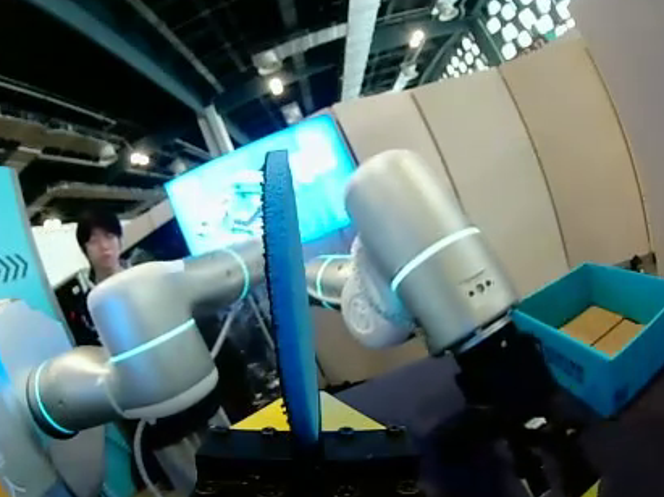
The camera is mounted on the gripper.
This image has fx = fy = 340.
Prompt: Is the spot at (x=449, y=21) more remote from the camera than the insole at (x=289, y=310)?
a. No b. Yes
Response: b

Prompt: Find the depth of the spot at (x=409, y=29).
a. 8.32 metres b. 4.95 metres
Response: b

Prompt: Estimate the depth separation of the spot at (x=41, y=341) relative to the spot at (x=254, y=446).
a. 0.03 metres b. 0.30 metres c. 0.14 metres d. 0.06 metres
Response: b

